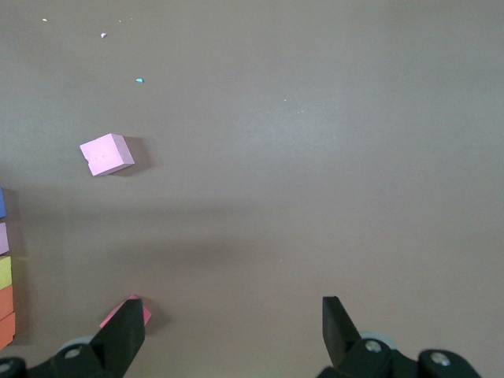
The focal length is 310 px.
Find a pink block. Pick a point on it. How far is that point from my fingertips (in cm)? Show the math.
Where the fingertips would meet: pixel (233, 301), depth: about 16.4 cm
Pink block: pixel (107, 155), depth: about 54.9 cm
Forward = object depth - fingertip depth = 54.9 - 16.4 = 38.5 cm
Right of the fingertips: about -25.4 cm
Down from the fingertips: about -12.3 cm
Total distance = sqrt(forward^2 + right^2 + down^2) = sqrt(38.5^2 + (-25.4)^2 + (-12.3)^2) = 47.7 cm
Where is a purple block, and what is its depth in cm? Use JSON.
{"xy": [4, 243], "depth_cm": 61.1}
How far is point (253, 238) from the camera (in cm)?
63.2
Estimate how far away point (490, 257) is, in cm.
64.9
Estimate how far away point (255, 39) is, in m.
0.591
